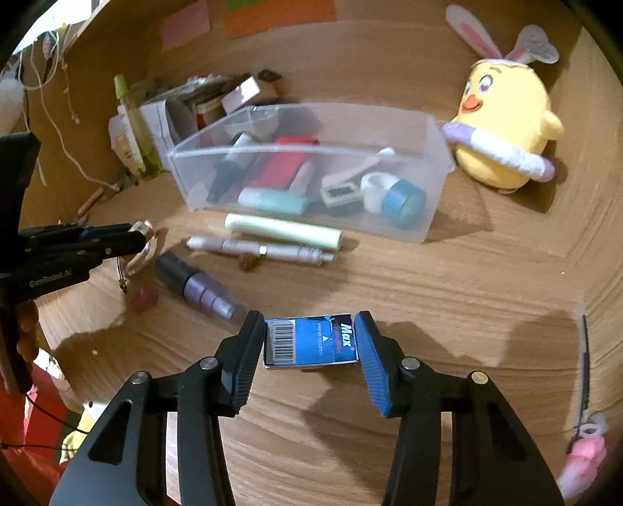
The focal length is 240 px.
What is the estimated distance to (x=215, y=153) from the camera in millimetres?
184

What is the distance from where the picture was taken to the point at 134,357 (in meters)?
0.135

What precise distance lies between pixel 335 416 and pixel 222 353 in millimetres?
71

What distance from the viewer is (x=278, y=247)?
183 mm

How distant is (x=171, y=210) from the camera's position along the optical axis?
0.267 m

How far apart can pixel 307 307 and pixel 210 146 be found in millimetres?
223

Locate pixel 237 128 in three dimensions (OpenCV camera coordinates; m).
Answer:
(-0.095, -0.178, 0.286)

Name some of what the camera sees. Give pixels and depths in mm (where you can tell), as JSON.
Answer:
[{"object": "white pen", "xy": [260, 249], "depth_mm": 185}, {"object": "blue Max box", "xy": [309, 343], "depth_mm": 113}, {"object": "yellow plush chick", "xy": [502, 132]}, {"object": "black-capped purple tube", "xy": [199, 286], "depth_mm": 148}, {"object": "pale green tube", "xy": [284, 231], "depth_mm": 193}, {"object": "clear plastic bin", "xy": [404, 229]}]

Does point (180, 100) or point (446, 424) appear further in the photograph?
point (180, 100)

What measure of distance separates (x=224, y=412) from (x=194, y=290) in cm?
10.3

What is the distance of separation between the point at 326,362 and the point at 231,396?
0.180ft

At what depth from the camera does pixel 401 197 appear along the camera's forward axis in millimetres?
160

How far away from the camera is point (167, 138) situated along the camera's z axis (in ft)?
0.984

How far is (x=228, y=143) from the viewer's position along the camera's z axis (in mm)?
279

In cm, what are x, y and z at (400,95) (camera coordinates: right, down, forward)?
(14.9, -26.1, 29.8)

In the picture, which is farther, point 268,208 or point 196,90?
point 196,90

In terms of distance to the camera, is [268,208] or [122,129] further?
[122,129]

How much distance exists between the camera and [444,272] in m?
0.162
